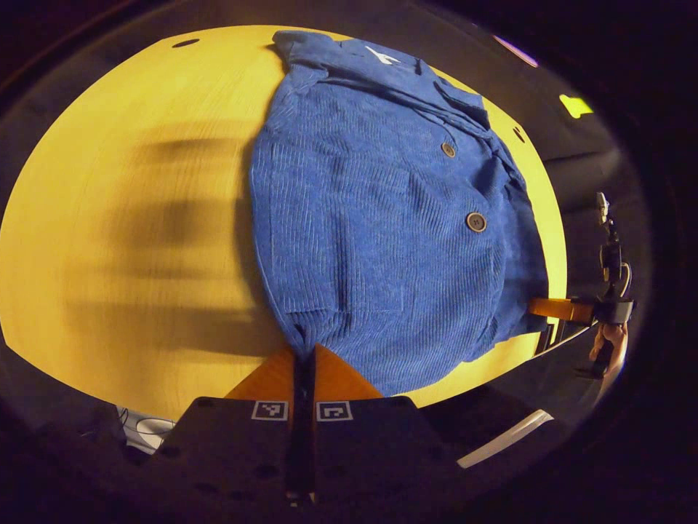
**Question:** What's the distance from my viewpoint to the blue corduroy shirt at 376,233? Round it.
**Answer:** 18 cm

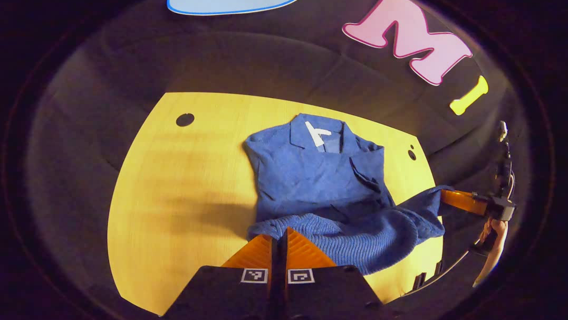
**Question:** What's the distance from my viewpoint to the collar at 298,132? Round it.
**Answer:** 46 cm

